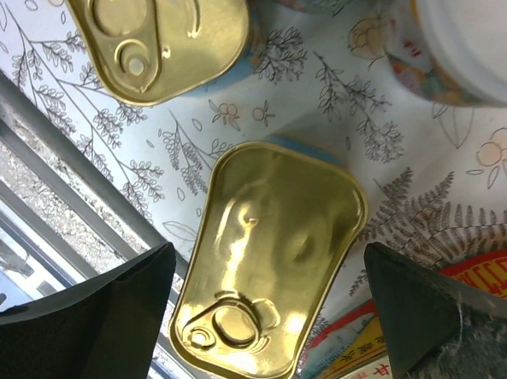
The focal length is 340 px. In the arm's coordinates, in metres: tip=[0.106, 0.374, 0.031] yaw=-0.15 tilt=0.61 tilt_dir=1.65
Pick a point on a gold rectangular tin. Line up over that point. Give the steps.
Gold rectangular tin: at (285, 215)
Spot straight below the gripper: (270, 250)
Error right in the image: about 0.010 m
Error up in the image: about 0.024 m
Image right, in the arm's axes = (cos(yaw), sin(yaw)) = (cos(-0.15), sin(-0.15)) = (0.989, -0.149)
Image up, in the arm's axes = (-sin(yaw), cos(yaw)) = (0.149, 0.989)
Move = error right * image right + error up * image up = 0.010 * (0.989, -0.149) + 0.024 * (0.149, 0.989) = (0.013, 0.022) m
Goal = tip + move = (0.106, 0.374) + (0.013, 0.022) = (0.119, 0.396) m
Distance to move = sqrt(0.013^2 + 0.022^2) = 0.026 m
Lined up before moving (within 0.02 m)? 0.026 >= 0.02, so no
